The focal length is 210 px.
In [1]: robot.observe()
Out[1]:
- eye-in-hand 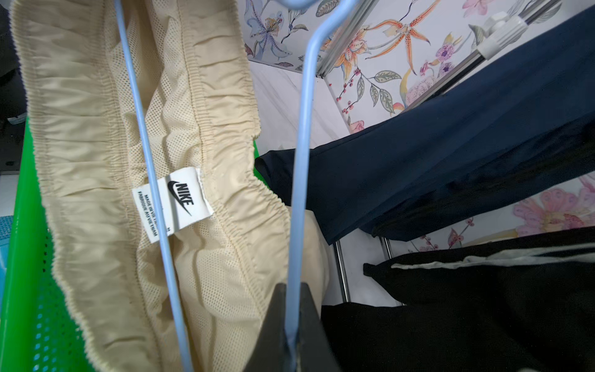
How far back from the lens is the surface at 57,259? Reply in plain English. 4.1 in or so.
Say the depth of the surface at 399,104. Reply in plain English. Its depth is about 24.7 in.
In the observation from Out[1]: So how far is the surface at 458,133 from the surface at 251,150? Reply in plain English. Best guess: 7.2 in.
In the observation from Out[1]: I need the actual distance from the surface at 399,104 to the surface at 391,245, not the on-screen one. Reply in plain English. They're about 15.3 in apart.
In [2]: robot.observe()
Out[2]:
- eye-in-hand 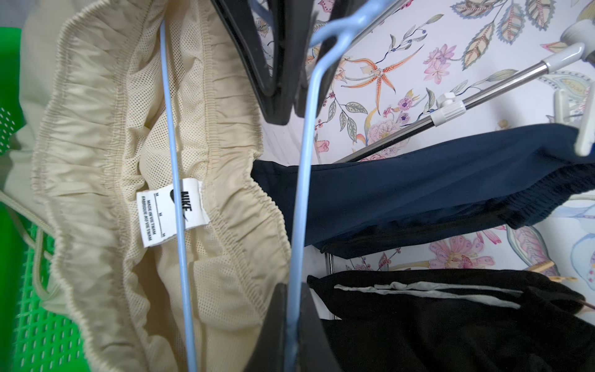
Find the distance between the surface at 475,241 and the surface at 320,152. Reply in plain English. My estimate is 20.1 in.
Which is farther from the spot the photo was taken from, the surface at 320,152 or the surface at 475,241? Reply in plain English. The surface at 320,152, I'd say.
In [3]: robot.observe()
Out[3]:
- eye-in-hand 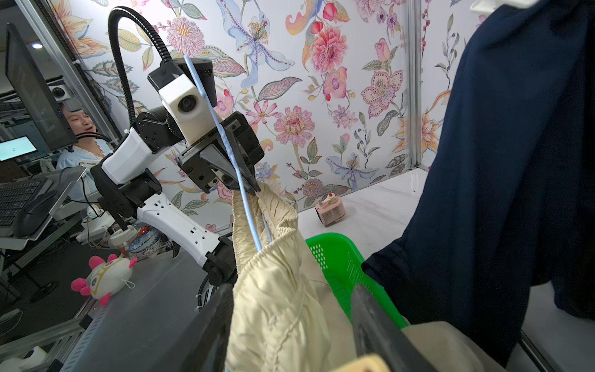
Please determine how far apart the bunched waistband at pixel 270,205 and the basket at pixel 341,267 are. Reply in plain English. Roughly 13.3 in in a straight line.
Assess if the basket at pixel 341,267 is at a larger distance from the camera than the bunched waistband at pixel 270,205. yep
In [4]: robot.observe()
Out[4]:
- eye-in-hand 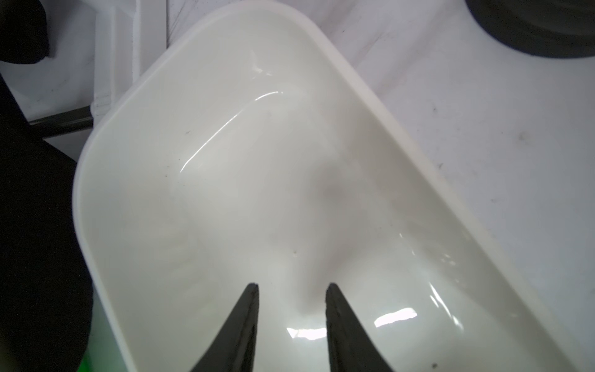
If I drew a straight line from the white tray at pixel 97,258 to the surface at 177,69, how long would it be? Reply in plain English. 4.2 in or so.
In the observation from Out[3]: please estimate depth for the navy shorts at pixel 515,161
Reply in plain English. Roughly 8.1 in from the viewpoint.
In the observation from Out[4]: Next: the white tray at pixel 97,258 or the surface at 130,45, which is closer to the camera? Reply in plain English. Should be the white tray at pixel 97,258.
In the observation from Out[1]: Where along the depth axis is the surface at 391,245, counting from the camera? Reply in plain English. Approximately 22.2 in.
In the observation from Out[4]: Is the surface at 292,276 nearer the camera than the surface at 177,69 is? nope
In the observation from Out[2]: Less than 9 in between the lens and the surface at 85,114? yep
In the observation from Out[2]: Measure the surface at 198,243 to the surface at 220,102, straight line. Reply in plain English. The distance is about 3.5 in.
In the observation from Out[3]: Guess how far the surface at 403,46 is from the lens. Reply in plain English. The depth is 28.4 in.
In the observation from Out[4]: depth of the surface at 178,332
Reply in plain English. 4.9 in, roughly.
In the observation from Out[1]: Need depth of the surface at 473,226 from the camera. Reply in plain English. Its depth is about 20.1 in.
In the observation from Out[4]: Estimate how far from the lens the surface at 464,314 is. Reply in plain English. Around 4.5 in.
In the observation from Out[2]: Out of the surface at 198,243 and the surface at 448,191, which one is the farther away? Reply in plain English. The surface at 448,191 is further.
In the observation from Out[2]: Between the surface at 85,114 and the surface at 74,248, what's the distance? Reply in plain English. That's roughly 3.0 in.
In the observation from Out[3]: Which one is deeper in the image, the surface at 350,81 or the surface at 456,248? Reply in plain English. It's the surface at 350,81.
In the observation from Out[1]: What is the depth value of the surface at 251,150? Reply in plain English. 5.6 in, roughly.
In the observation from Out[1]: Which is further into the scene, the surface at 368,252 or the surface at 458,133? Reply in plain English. The farther one is the surface at 368,252.
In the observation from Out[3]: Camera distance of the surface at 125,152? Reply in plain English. 14.4 in, roughly.
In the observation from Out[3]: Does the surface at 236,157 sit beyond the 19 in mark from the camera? nope
